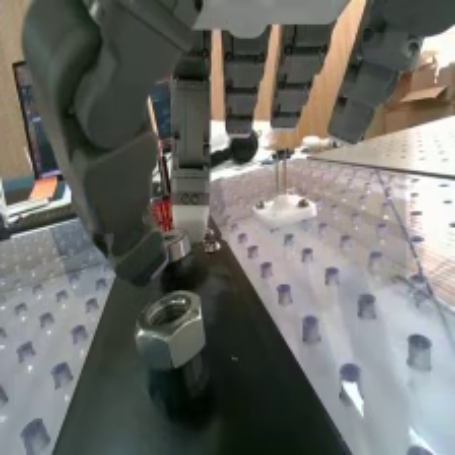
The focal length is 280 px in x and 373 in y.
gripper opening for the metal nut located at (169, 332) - 18 mm
